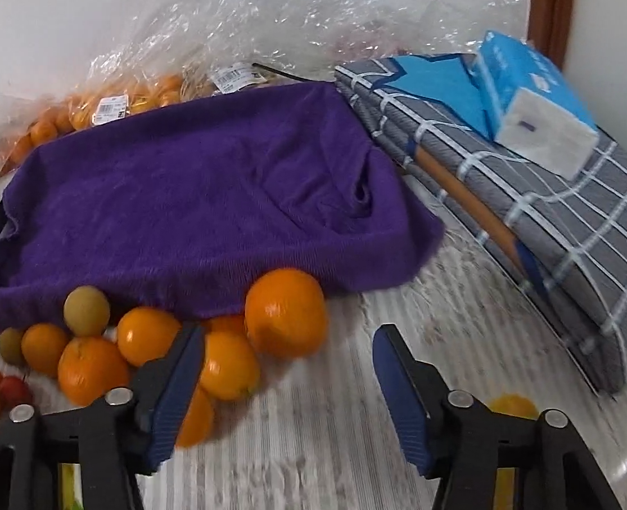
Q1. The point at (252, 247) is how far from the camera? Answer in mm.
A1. From the viewpoint of this photo, the point at (252, 247) is 212 mm away.

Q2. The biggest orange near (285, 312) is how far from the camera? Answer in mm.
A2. From the viewpoint of this photo, the biggest orange near (285, 312) is 151 mm away.

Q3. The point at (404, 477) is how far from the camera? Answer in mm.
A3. From the viewpoint of this photo, the point at (404, 477) is 129 mm away.

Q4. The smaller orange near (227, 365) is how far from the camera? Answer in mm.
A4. From the viewpoint of this photo, the smaller orange near (227, 365) is 145 mm away.

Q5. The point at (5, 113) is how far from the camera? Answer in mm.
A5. From the viewpoint of this photo, the point at (5, 113) is 276 mm away.

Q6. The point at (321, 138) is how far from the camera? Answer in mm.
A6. From the viewpoint of this photo, the point at (321, 138) is 273 mm away.

